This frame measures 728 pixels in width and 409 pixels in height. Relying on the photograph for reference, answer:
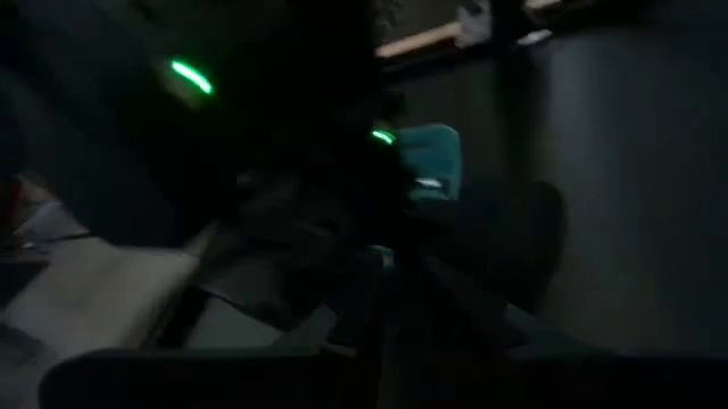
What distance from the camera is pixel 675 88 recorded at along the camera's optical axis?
14.03 inches

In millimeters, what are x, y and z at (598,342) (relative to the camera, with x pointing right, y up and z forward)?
(145, -84, 227)

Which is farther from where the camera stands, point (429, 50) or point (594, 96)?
point (429, 50)

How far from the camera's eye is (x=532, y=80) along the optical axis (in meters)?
0.468

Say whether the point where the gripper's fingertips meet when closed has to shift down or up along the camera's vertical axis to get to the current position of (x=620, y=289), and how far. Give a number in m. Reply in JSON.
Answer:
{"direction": "down", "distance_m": 0.036}

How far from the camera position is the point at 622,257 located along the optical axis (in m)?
0.260

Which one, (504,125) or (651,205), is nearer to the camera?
(651,205)

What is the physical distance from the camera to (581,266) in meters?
0.267

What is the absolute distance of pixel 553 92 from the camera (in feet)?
1.413

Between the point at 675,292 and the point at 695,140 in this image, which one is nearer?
the point at 675,292

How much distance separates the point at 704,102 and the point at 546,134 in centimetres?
13.0

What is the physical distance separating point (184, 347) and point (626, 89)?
53.3 centimetres

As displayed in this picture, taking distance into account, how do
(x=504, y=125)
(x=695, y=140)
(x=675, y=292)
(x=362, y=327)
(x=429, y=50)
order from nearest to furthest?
(x=362, y=327), (x=675, y=292), (x=695, y=140), (x=504, y=125), (x=429, y=50)

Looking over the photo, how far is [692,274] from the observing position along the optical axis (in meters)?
0.233

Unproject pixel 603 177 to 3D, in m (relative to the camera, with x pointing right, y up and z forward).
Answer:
(0.204, 0.026, 0.315)

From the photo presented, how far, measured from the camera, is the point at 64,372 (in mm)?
35

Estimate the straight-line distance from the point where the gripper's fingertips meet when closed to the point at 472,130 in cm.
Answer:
36.9

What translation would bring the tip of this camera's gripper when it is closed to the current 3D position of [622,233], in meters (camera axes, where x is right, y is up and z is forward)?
(0.181, 0.000, 0.163)

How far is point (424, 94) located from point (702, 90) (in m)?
0.317

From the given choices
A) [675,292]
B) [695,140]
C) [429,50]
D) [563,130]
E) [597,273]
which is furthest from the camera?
[429,50]

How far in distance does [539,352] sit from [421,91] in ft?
1.821

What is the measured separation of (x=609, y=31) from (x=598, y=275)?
390 millimetres

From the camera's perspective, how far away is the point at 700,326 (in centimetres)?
21.2

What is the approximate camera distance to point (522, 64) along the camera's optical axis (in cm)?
50.7

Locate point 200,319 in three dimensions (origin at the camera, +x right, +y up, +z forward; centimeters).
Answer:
(-17.8, -12.1, 39.4)

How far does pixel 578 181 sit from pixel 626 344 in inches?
5.95

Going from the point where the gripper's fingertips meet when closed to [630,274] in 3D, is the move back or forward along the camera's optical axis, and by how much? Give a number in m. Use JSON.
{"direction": "forward", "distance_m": 0.139}
